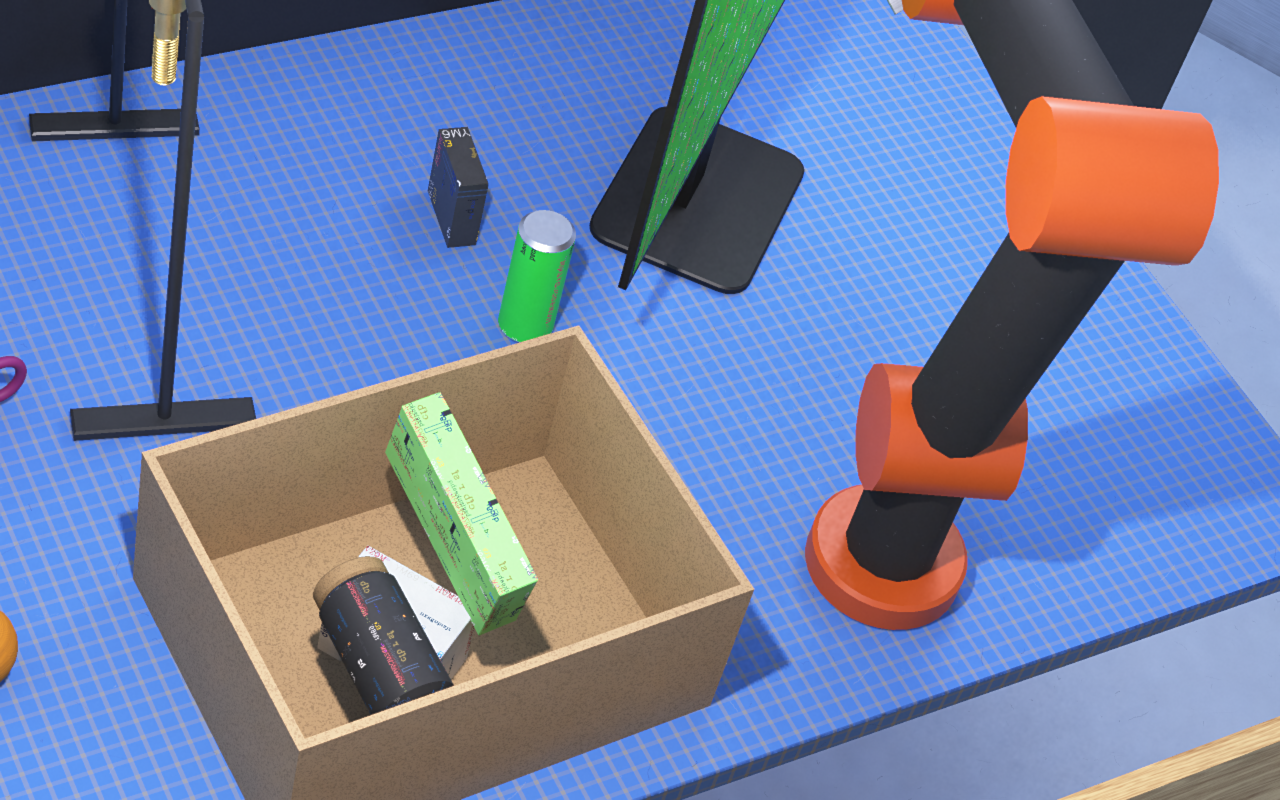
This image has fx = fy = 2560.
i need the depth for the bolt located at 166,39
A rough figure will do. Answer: 7 feet.
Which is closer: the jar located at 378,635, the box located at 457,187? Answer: The jar.
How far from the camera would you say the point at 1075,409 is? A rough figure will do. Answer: 8 feet.
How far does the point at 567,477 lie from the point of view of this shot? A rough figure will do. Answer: 8 feet.
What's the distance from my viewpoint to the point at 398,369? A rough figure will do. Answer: 8 feet.
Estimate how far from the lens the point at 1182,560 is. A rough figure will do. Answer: 8 feet.
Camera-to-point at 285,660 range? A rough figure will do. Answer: 7 feet.
